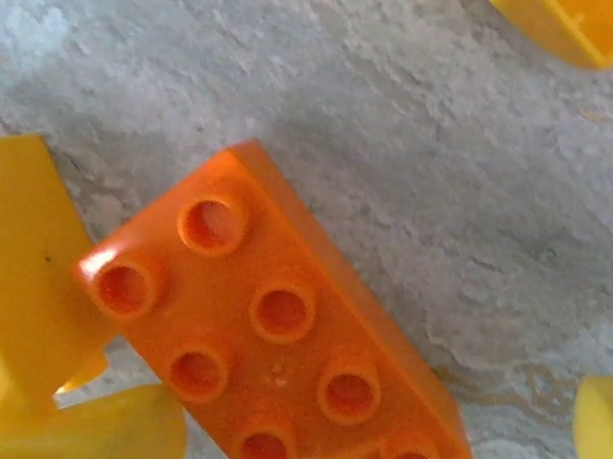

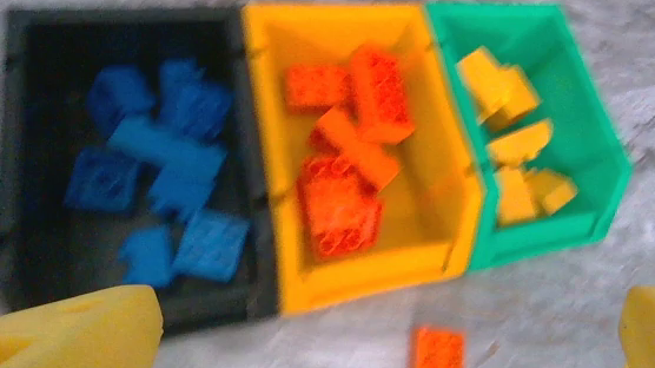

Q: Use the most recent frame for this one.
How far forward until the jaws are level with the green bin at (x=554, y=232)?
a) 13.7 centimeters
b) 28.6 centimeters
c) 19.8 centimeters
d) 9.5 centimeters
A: c) 19.8 centimeters
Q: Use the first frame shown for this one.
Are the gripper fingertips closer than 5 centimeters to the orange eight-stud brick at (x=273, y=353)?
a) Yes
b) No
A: a) Yes
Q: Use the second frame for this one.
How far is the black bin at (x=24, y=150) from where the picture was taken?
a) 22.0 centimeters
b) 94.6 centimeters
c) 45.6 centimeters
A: a) 22.0 centimeters
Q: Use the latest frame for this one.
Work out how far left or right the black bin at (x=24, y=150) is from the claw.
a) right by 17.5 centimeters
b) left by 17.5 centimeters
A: b) left by 17.5 centimeters
